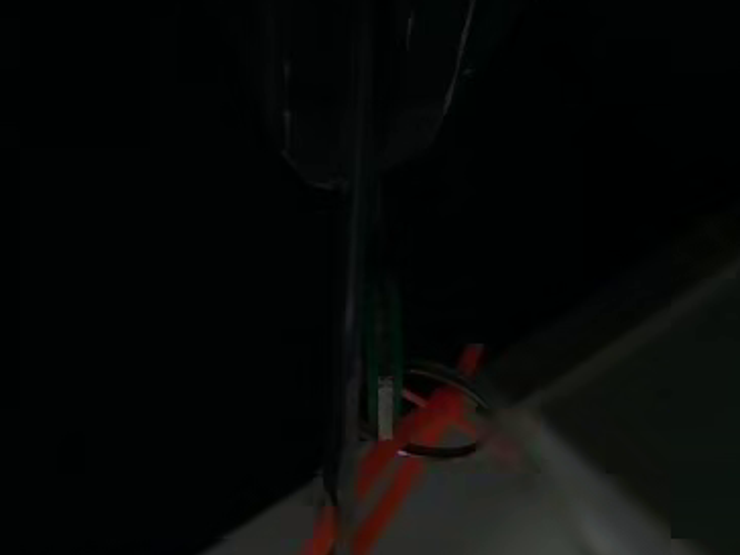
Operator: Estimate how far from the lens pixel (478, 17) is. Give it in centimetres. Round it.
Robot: About 7 centimetres
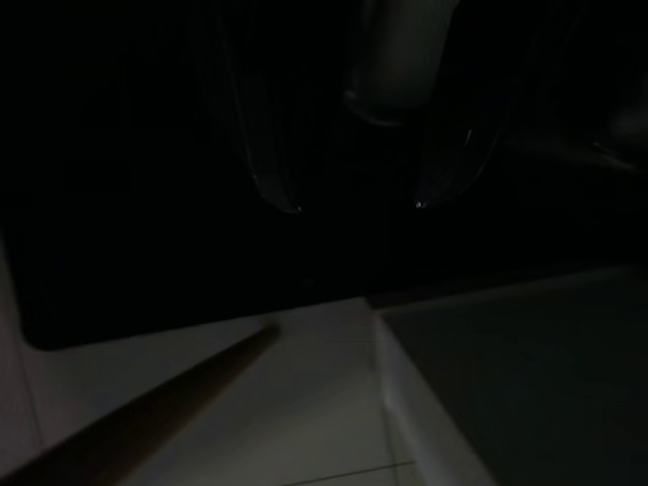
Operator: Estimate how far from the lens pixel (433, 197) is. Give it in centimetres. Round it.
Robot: About 10 centimetres
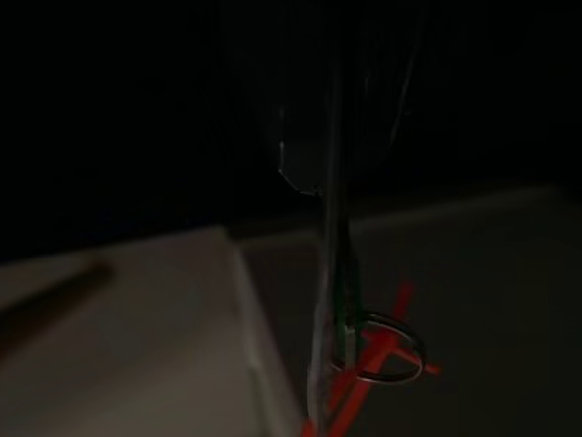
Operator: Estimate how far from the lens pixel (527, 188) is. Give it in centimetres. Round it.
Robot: About 81 centimetres
